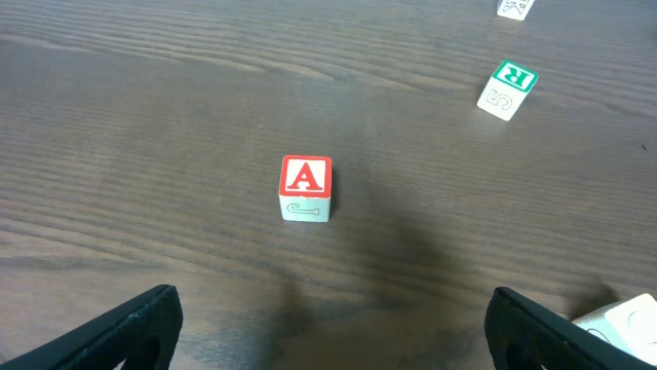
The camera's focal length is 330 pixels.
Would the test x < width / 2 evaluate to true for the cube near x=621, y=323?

no

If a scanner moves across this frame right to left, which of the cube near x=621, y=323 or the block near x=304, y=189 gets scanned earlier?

the cube

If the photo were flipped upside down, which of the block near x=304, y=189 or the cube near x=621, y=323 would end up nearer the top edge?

the cube

